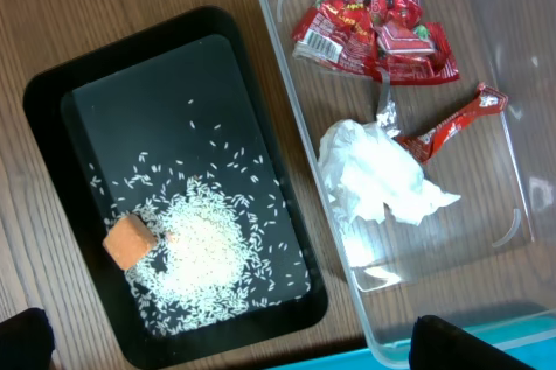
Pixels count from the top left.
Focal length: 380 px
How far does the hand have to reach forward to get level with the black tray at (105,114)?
~266 mm
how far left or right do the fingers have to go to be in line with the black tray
114 mm to the left
